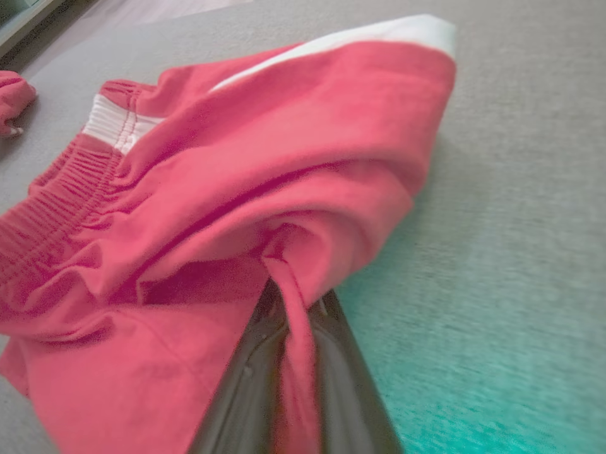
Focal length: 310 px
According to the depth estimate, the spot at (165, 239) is 9.3 centimetres from the camera.
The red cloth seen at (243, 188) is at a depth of 8.6 centimetres.
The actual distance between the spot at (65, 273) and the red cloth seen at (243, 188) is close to 8.1 centimetres.
